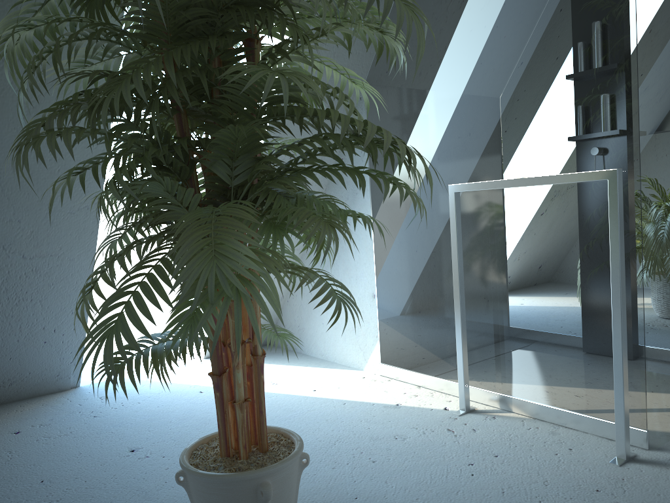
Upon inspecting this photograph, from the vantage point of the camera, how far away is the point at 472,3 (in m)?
2.14

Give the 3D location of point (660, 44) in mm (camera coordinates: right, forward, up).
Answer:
(1445, 2576, 920)

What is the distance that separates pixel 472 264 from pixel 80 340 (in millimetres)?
1811

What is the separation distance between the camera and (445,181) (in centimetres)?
233

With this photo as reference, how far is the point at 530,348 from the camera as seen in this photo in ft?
6.85

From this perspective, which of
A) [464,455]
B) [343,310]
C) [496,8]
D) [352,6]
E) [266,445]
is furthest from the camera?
[343,310]

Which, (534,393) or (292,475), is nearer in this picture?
(292,475)

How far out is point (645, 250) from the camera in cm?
271

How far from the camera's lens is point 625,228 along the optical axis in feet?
5.82

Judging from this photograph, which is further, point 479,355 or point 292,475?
point 479,355

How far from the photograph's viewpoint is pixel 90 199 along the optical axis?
2.27 meters

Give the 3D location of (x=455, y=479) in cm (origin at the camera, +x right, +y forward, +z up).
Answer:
(35, 168, -66)

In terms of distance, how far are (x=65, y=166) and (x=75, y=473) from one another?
1.07 meters

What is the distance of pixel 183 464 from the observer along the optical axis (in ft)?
4.19

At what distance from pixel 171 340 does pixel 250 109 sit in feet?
1.73

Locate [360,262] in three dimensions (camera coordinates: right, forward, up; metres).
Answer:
(0.12, 2.79, -0.05)

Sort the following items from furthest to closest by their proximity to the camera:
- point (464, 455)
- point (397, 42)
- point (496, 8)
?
point (496, 8) > point (464, 455) > point (397, 42)

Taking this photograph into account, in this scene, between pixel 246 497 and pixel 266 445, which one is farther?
pixel 266 445

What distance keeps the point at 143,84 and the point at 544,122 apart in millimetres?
1359

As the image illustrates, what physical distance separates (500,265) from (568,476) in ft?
2.54

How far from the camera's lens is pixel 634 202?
1746 mm

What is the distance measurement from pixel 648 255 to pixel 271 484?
2.21 m

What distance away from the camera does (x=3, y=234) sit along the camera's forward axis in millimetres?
2167
